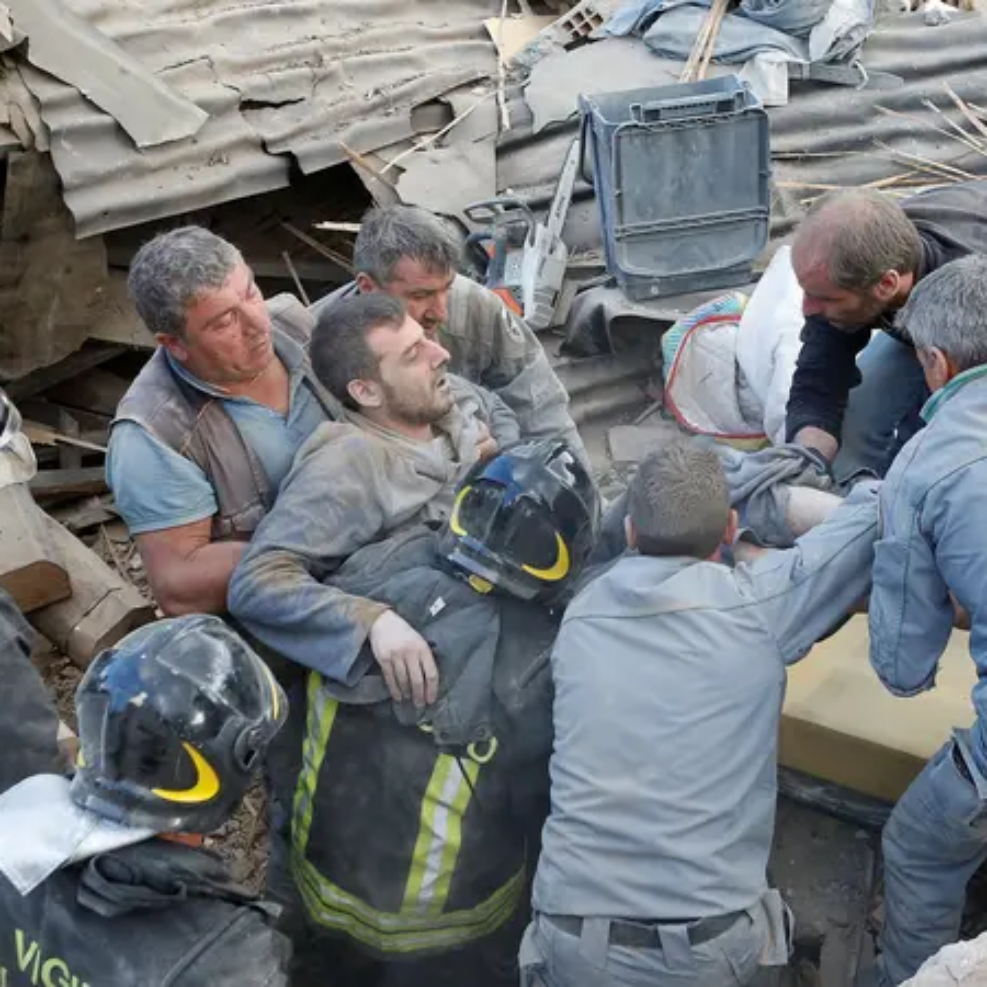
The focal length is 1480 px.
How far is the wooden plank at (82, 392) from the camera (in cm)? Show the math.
Edge pixels: (47, 391), (116, 409)
Physical size ≈ 32.1 cm
Size in pixels = √((116 - 47)² + (409 - 391)²) = 71 px
Depth = focal length · physical size / size in pixels = 1480 · 32.1 / 71 = 669.1 cm
